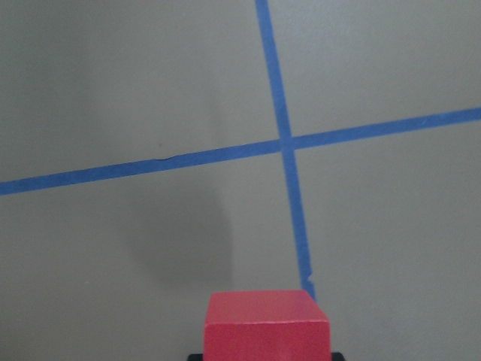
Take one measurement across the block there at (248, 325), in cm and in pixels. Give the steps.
True size: about 5.0 cm
Endpoints: (204, 325), (328, 325)
Apparent size = 328 - 204 = 124 px
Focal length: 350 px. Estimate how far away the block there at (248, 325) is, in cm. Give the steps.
Distance = focal length * true size / apparent size = 350 * 5.0 / 124 = 14.1 cm
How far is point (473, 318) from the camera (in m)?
0.264
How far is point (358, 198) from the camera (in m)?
0.269
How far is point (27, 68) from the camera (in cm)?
27.3
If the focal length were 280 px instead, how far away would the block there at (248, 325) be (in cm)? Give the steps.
Distance = focal length * true size / apparent size = 280 * 5.0 / 124 = 11.3 cm
